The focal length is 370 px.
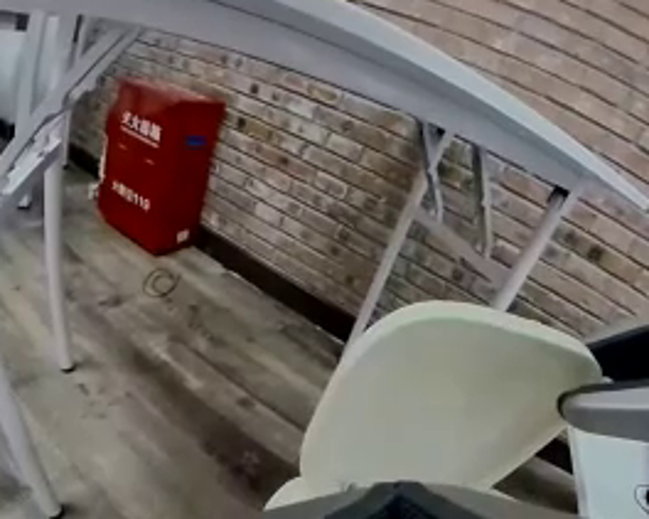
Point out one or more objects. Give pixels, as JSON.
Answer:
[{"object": "raised lid", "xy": [446, 384]}]

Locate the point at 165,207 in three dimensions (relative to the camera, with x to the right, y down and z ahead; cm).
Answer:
(-53.2, -17.6, 122.9)

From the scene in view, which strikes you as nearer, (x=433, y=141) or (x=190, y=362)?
(x=433, y=141)

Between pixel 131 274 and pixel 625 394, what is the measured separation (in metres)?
1.271

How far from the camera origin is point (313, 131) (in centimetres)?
108.1

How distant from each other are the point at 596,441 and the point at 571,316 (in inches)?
19.47

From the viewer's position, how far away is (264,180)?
120.7 cm

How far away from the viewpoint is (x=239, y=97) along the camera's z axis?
3.895 feet

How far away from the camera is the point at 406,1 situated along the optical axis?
86.3 centimetres

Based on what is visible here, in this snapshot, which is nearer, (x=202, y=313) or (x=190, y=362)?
(x=190, y=362)

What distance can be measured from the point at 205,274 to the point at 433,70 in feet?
3.856

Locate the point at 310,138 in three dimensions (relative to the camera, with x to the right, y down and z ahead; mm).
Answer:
(-45, -357, 1090)

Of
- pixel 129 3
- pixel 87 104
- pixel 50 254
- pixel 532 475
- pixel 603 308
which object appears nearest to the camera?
pixel 129 3

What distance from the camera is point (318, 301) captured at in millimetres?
1194

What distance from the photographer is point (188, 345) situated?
3.149 feet

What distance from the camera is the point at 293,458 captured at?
0.748 meters

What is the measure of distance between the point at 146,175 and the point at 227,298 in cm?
48.8

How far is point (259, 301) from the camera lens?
124.2cm
